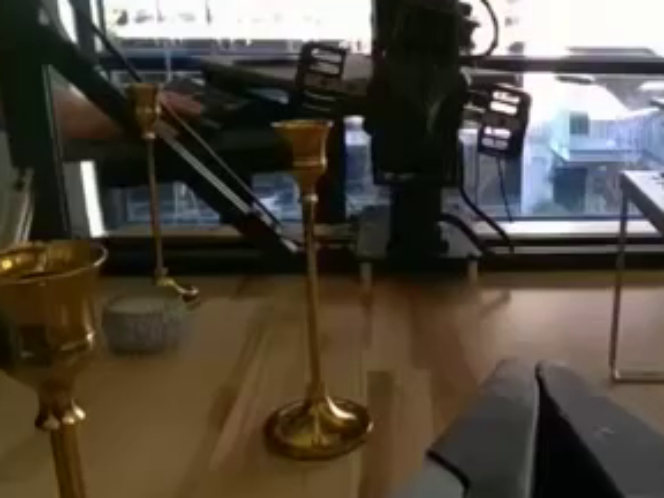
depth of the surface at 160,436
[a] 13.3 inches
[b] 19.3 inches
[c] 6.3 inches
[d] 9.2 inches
[b] 19.3 inches
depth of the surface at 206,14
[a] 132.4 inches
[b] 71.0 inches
[a] 132.4 inches
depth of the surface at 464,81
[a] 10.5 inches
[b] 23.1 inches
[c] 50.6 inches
[b] 23.1 inches
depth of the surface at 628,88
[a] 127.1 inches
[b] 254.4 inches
[a] 127.1 inches
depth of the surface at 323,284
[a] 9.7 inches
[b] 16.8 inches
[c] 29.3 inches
[c] 29.3 inches
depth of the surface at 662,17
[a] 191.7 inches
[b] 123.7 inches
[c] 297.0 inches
[b] 123.7 inches
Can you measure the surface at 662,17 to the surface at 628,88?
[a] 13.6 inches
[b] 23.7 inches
[a] 13.6 inches
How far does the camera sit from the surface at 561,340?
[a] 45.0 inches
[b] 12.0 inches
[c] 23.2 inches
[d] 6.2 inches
[c] 23.2 inches
